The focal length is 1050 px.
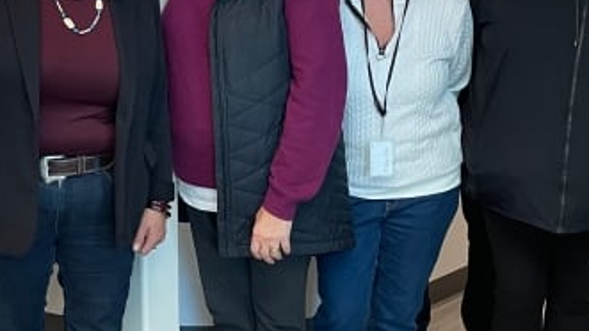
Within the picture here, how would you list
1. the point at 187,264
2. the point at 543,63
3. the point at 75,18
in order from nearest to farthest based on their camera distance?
the point at 75,18 → the point at 543,63 → the point at 187,264

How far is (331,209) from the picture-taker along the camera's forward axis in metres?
2.30

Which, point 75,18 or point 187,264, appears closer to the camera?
point 75,18

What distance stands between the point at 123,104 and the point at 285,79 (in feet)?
1.18

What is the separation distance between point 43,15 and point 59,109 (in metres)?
0.18

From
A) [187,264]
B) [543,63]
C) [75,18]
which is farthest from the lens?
[187,264]

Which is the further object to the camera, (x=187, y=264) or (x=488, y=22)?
(x=187, y=264)

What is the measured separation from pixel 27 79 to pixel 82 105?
133mm

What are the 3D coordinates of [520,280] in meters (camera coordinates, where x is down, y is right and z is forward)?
(0.27, 0.53, 2.54)

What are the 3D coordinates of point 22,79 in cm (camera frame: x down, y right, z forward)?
(-16, -51, 191)

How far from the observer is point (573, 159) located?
2.34 metres

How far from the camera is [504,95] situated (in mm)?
2402

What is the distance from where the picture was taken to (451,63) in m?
2.46

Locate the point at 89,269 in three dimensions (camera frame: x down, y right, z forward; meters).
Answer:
(0.21, -0.41, 2.10)

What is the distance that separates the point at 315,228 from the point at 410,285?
1.44 feet

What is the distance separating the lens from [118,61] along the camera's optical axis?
198cm

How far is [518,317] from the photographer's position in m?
2.58

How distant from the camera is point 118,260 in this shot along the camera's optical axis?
212cm

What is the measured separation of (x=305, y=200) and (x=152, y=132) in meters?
0.35

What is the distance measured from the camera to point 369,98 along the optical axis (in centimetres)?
241

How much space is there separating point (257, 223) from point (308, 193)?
0.41 ft

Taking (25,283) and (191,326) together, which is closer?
(25,283)

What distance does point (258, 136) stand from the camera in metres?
2.17
